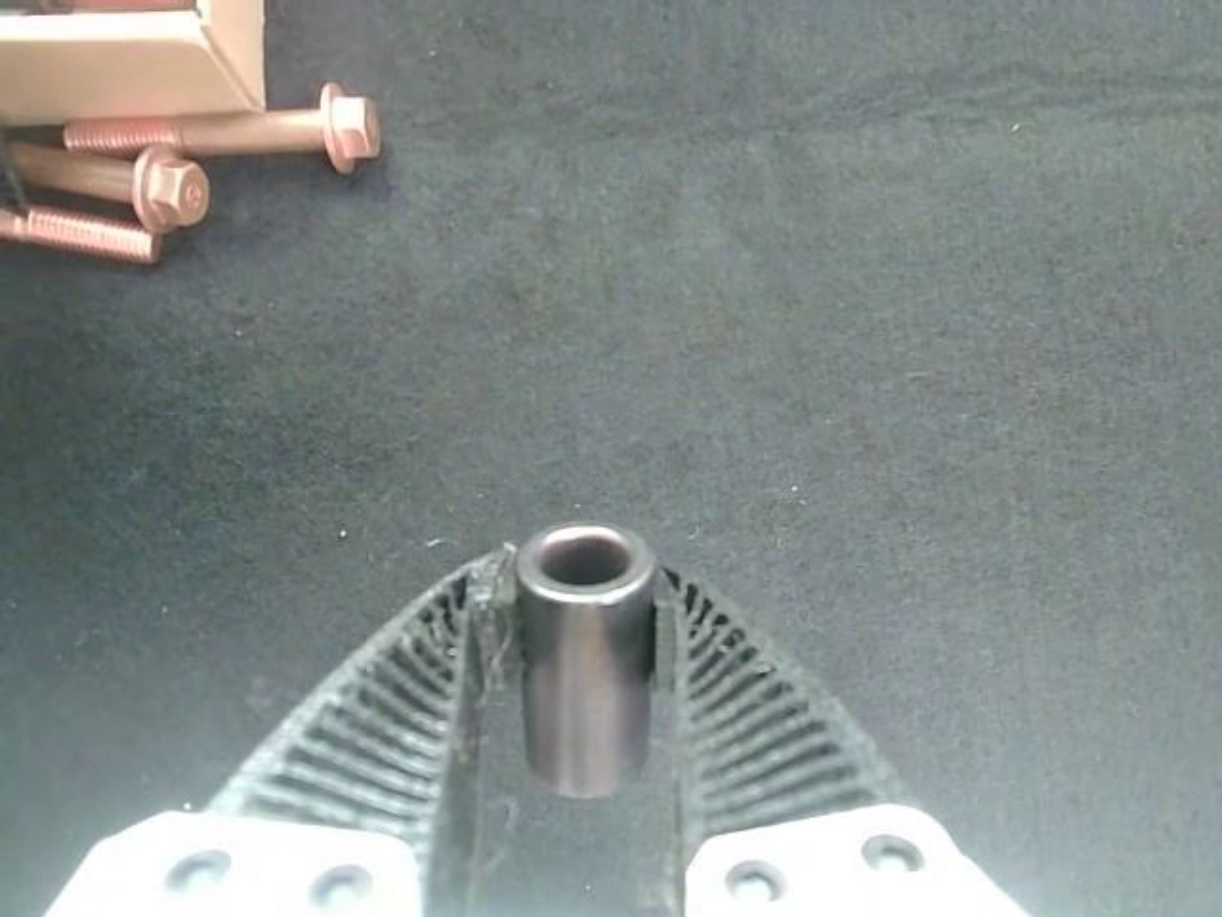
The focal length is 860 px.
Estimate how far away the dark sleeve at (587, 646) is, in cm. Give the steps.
Actual span ≈ 4.1 cm
Edge pixels: (587, 526), (587, 797)
Span in the image = 797 − 526 = 271 px
Distance = focal length × actual span ÷ span in the image = 860 × 4.1 ÷ 271 = 13.0 cm
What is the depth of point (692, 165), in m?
0.238
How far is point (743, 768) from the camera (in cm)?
9.1
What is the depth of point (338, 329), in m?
0.226
